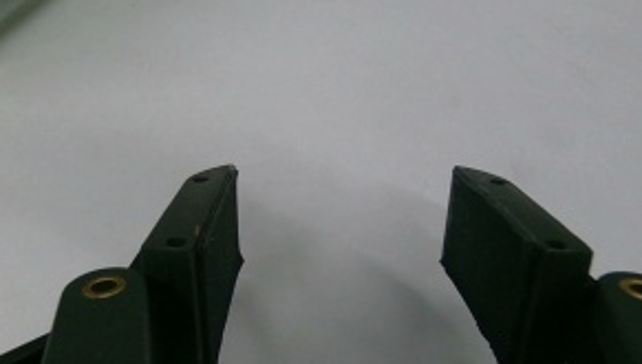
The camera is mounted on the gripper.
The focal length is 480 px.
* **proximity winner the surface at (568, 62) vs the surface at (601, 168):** the surface at (601, 168)
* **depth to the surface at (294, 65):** 158 millimetres
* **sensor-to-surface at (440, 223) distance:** 129 millimetres
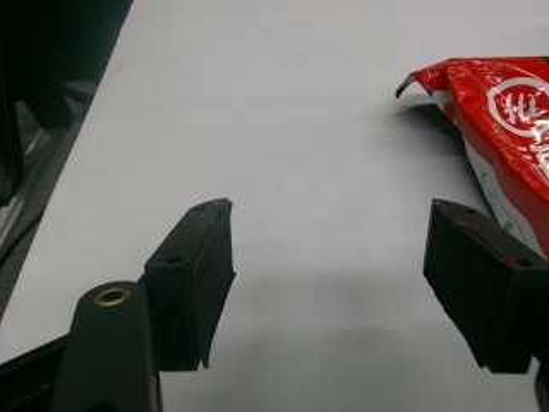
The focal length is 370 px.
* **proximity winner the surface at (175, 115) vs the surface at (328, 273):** the surface at (328, 273)
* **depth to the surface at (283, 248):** 136 millimetres
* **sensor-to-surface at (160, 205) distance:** 153 millimetres
